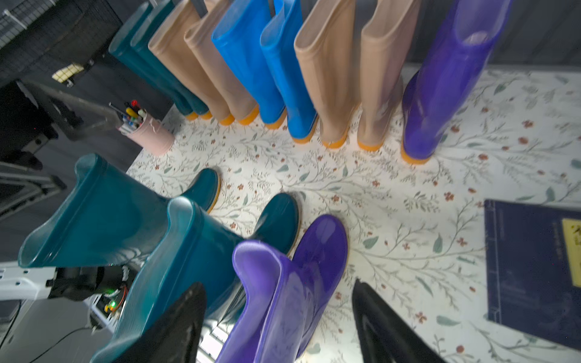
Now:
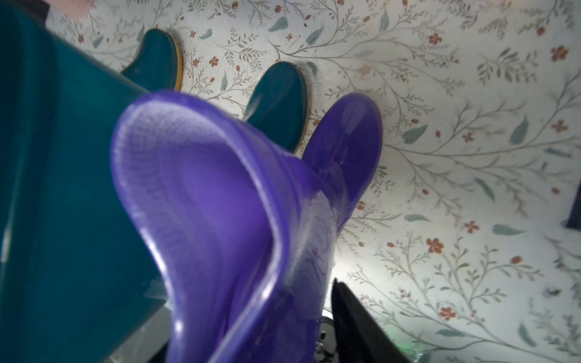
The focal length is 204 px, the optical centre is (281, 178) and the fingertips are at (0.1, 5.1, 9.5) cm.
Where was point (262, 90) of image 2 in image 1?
[270, 208]
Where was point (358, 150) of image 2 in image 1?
[330, 252]
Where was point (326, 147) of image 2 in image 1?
[309, 249]
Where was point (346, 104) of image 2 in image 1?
[320, 223]
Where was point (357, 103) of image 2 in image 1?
[328, 222]
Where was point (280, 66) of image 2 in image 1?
[281, 195]
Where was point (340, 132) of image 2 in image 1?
[317, 241]
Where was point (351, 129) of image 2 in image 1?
[325, 240]
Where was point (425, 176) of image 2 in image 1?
[382, 274]
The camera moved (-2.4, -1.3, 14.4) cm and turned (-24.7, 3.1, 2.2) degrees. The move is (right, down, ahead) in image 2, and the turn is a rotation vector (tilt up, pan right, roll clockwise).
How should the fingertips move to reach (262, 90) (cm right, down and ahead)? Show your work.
In image 1: (270, 208)
Lens distortion: small, but non-square pixels can throw off triangulation
Depth by eye ≈ 27.0 cm
Right of the camera ≈ -2.5 cm
Down from the camera ≈ -10.8 cm
From the fingertips = (right, down, depth) - fingertips = (-2.5, -10.8, 27.0) - (0.1, 5.1, 9.5) = (-2.6, -15.9, 17.5) cm
If I closed now, would that point be between the fingertips? no
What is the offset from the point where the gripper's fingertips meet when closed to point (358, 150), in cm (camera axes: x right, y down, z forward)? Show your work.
In image 1: (330, 252)
Lens distortion: small
With the camera's turn undone = (330, 252) rotated by (24.7, -3.1, -2.2) degrees = (317, 159)
Disparity in x = 317 - 358 = -41 px
Pixels from centre = 317 - 281 = 36 px
Depth = (focal length * move right - pixels from centre * move ahead) / disparity = (204 * (-2.4) - 36 * 14.4) / (-41) = (-489.6 - 518.4) / (-41) = -1008 / (-41) = 24.6 cm
Right of the camera ≈ 9.3 cm
Down from the camera ≈ -3.1 cm
From the fingertips = (right, down, depth) - fingertips = (9.3, -3.1, 24.6) - (0.1, 5.1, 9.5) = (9.2, -8.2, 15.1) cm
If I closed now, would that point be between the fingertips? no
